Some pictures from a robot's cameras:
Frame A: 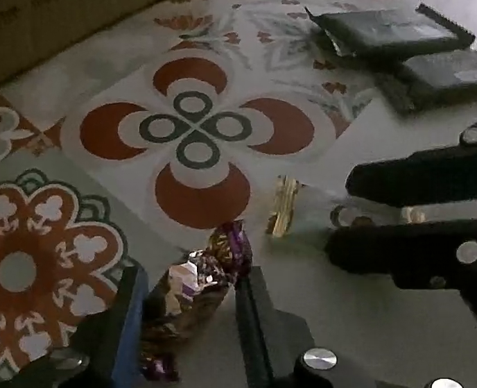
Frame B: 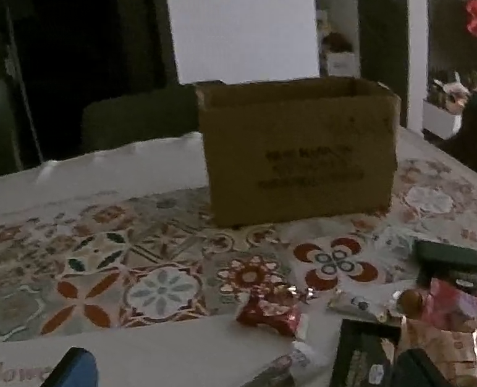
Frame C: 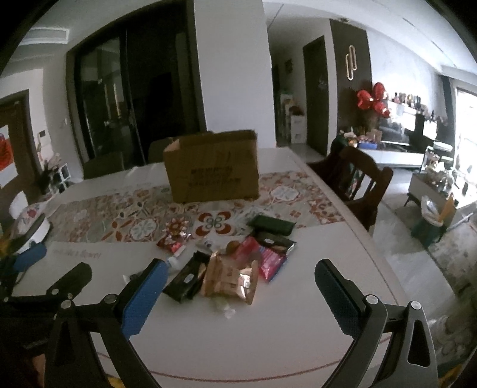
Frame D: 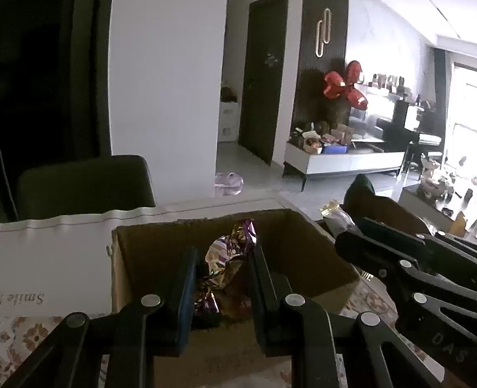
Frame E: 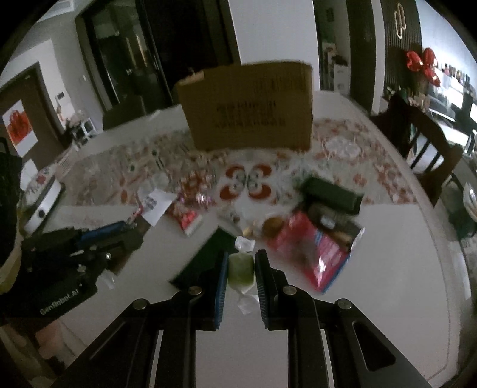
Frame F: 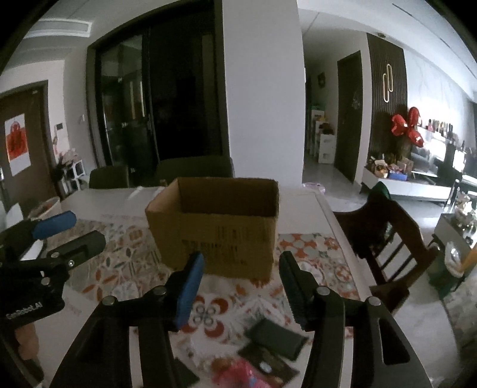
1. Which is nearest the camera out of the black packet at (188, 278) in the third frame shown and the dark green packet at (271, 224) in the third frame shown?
black packet
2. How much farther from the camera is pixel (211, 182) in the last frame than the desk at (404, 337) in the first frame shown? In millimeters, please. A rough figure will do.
277
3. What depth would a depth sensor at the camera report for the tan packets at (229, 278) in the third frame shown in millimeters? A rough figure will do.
237
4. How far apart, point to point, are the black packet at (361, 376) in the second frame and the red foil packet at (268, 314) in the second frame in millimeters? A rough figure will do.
96
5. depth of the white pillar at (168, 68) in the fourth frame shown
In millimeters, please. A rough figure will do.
1100
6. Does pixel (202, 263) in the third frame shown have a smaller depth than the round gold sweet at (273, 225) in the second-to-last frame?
nope
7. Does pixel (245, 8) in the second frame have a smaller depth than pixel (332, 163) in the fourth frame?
yep
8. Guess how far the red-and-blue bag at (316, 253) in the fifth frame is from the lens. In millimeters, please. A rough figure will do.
167
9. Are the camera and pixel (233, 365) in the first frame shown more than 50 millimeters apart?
yep
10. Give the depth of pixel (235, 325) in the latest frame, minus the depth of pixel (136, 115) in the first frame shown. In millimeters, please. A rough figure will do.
78
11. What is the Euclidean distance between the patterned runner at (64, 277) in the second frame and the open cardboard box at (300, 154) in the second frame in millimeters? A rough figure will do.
308
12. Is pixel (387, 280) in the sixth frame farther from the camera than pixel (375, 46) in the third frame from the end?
nope
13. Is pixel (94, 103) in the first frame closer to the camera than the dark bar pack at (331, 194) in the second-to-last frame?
yep
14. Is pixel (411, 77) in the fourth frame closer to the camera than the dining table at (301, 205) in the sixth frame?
nope
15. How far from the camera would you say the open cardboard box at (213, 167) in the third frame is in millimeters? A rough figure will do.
422
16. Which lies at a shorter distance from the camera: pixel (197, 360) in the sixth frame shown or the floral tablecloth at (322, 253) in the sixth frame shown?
pixel (197, 360) in the sixth frame shown
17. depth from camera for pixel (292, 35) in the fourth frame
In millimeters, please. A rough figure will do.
2166
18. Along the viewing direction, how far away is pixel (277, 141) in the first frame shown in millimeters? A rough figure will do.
170
